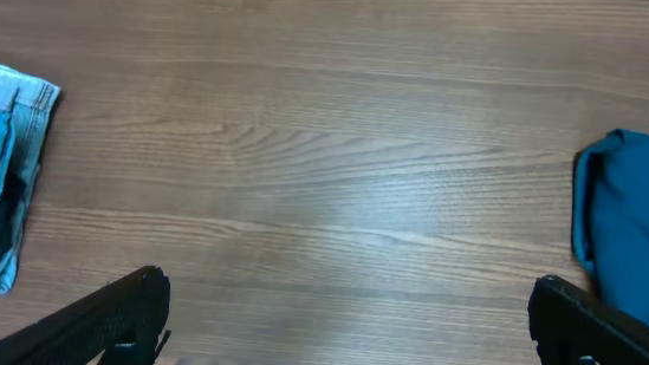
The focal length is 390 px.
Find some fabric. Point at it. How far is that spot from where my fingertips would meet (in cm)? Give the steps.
Where the fingertips would meet: at (349, 289), depth ≈ 9.5 cm
Fabric: at (11, 92), depth ≈ 45.4 cm
Forward = object depth - fingertip depth = 45.4 - 9.5 = 35.9 cm
Right of the fingertips ≈ -40.8 cm
Down from the fingertips ≈ -10.6 cm
Total distance = √(forward² + right² + down²) = √(35.9² + (-40.8)² + (-10.6)²) = 55.4 cm
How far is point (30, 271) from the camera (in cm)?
45.2
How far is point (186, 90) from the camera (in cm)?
51.3
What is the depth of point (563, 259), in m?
0.49
